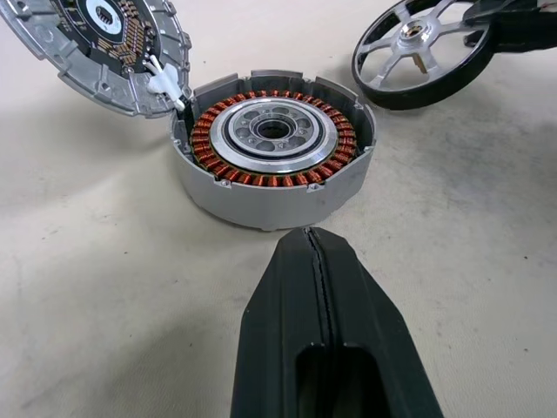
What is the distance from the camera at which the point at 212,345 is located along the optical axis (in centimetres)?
11.7

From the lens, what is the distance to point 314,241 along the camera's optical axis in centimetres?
8.5

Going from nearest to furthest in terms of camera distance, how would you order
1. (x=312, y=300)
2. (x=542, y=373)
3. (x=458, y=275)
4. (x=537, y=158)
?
(x=312, y=300), (x=542, y=373), (x=458, y=275), (x=537, y=158)

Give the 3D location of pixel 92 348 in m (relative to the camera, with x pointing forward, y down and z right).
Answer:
(0.116, 0.047, -0.063)

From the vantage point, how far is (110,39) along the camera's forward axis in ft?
0.470

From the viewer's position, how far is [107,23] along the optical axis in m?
0.144

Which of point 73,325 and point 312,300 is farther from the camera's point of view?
point 73,325

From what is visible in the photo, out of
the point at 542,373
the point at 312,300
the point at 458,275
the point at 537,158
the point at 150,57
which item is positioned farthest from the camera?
the point at 537,158

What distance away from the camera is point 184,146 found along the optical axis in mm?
158

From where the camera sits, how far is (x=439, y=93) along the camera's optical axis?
0.618 feet

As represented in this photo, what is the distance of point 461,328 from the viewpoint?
0.123 metres

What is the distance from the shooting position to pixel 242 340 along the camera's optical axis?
0.066 meters

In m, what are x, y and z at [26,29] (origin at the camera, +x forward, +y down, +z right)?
(0.108, -0.058, -0.079)

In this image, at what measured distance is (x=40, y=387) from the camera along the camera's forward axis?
108 mm

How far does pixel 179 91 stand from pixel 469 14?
0.161 meters

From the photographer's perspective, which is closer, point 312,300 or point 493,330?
point 312,300

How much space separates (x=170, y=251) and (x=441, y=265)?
0.368 feet

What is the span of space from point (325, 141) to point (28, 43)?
11.4cm

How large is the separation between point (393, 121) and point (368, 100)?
0.081 ft

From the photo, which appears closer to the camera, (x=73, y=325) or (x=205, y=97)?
(x=73, y=325)

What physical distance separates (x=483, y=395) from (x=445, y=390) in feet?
0.040

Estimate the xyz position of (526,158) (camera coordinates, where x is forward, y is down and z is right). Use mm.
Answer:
(188, -29, 139)
